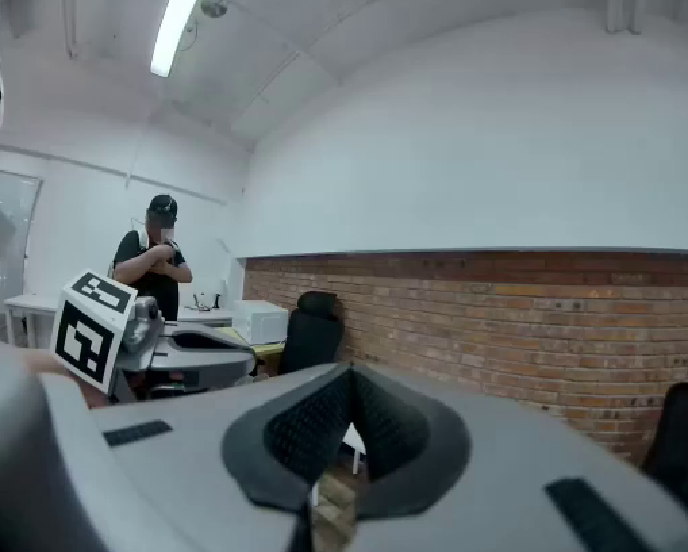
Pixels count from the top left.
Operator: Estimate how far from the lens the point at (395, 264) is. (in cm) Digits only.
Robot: 110.0
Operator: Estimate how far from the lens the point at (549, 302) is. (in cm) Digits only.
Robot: 60.5
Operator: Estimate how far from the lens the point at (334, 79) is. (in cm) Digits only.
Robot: 131.5
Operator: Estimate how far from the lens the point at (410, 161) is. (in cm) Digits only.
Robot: 92.7
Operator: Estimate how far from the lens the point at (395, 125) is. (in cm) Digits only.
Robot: 99.8
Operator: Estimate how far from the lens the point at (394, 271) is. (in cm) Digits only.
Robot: 110.3
